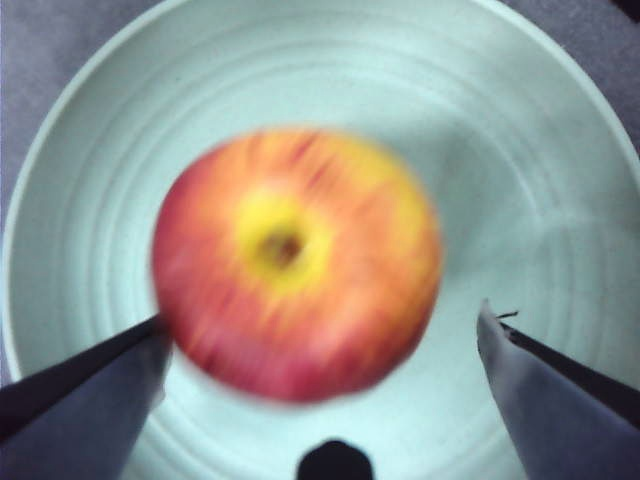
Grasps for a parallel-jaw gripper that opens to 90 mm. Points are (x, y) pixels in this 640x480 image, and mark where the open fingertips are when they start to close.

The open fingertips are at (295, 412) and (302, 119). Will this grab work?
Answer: Yes

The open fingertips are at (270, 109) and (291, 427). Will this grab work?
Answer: Yes

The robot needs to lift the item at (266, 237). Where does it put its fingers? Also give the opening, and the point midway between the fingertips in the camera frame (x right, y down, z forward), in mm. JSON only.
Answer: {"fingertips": [[269, 110], [344, 420]], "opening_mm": 84, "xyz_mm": [-6, 6, 119]}

